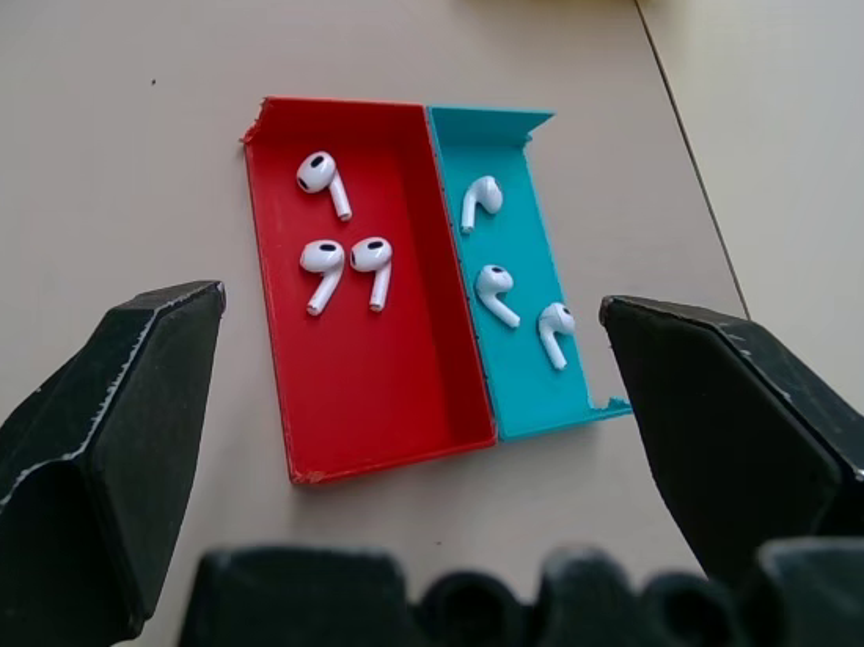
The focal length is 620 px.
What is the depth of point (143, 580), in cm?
6.7
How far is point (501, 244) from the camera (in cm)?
30.0
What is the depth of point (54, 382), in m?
0.065
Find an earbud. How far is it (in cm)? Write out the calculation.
Pixel: (495, 281)
Opposite edges: (490, 265), (499, 319)
Size in pixels = sqrt((499 - 490)^2 + (319 - 265)^2) = 55 px
Physical size ≈ 2.5 cm
Depth = focal length * physical size / size in pixels = 620 * 2.5 / 55 = 28.2 cm
